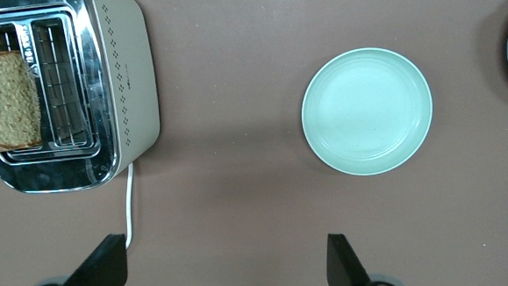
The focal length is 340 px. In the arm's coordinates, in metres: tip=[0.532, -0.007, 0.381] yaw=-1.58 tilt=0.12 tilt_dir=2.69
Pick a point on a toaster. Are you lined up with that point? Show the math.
Toaster: at (77, 32)
Where the gripper would land: (256, 103)
Error right in the picture ≈ -0.181 m
Error up in the picture ≈ 0.109 m
Picture right, in the arm's axes = (cos(yaw), sin(yaw)) = (cos(-1.58), sin(-1.58)) = (-0.009, -1.000)
Picture up, in the arm's axes = (-sin(yaw), cos(yaw)) = (1.000, -0.009)
Move = error right · picture right + error up · picture up = -0.181 · (-0.009, -1.000) + 0.109 · (1.000, -0.009) = (0.111, 0.180) m
New position = tip + move = (0.532, -0.007) + (0.111, 0.180) = (0.643, 0.173) m
Length of the move = √(0.111² + 0.180²) = 0.211 m
Lined up (within 0.02 m)? 0.211 ≥ 0.02, so no
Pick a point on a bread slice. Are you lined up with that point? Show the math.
Bread slice: at (3, 115)
Where the gripper would land: (256, 103)
Error right in the picture ≈ -0.259 m
Error up in the picture ≈ 0.025 m (as if seen from straight overhead; perspective puts the point's pixel below the landing spot)
Picture right, in the arm's axes = (cos(yaw), sin(yaw)) = (cos(-1.58), sin(-1.58)) = (-0.009, -1.000)
Picture up, in the arm's axes = (-sin(yaw), cos(yaw)) = (1.000, -0.009)
Move = error right · picture right + error up · picture up = -0.259 · (-0.009, -1.000) + 0.025 · (1.000, -0.009) = (0.027, 0.259) m
New position = tip + move = (0.532, -0.007) + (0.027, 0.259) = (0.559, 0.252) m
Length of the move = √(0.027² + 0.259²) = 0.260 m
Lined up (within 0.02 m)? 0.260 ≥ 0.02, so no
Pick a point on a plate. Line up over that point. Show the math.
Plate: at (366, 112)
Where the gripper would land: (256, 103)
Error right in the picture ≈ 0.175 m
Error up in the picture ≈ -0.015 m
Picture right, in the arm's axes = (cos(yaw), sin(yaw)) = (cos(-1.58), sin(-1.58)) = (-0.009, -1.000)
Picture up, in the arm's axes = (-sin(yaw), cos(yaw)) = (1.000, -0.009)
Move = error right · picture right + error up · picture up = 0.175 · (-0.009, -1.000) + (-0.015) · (1.000, -0.009) = (-0.017, -0.175) m
New position = tip + move = (0.532, -0.007) + (-0.017, -0.175) = (0.515, -0.182) m
Length of the move = √((-0.017)² + (-0.175)²) = 0.176 m
Lined up before the move (within 0.02 m)? 0.176 ≥ 0.02, so no
